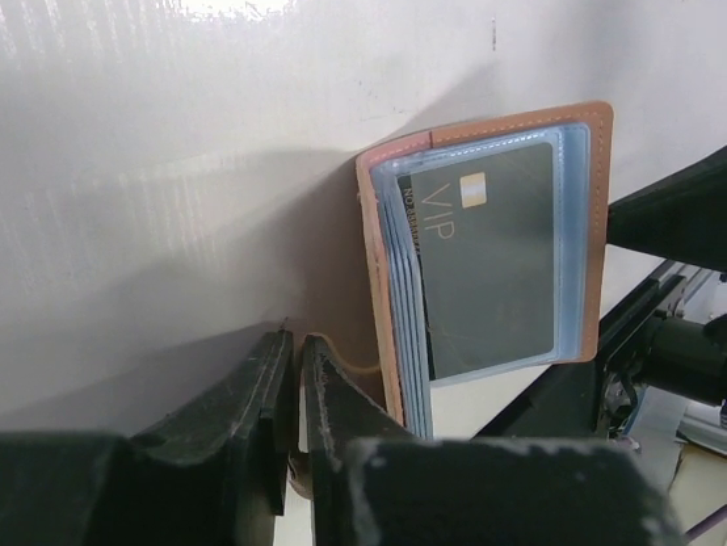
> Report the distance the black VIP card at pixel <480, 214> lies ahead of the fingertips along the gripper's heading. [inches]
1.5
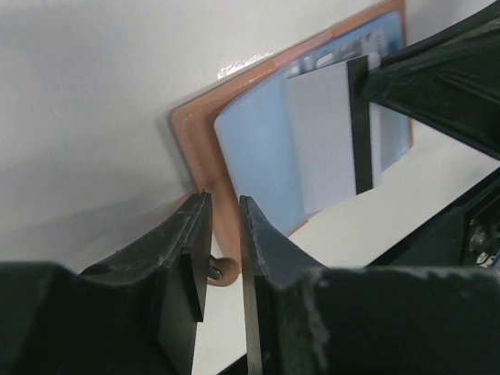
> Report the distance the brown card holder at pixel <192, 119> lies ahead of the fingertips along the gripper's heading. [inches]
1.2
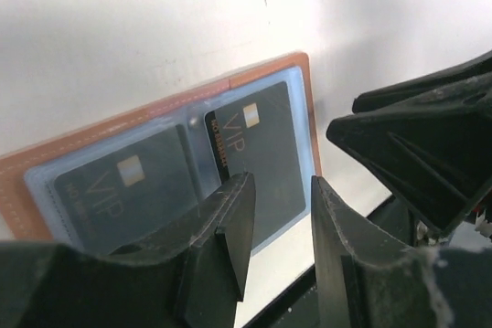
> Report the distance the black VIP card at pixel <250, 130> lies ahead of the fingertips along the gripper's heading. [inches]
1.6
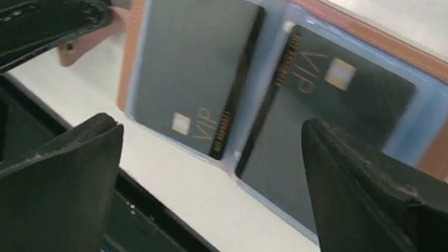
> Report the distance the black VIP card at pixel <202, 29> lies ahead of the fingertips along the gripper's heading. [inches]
2.4
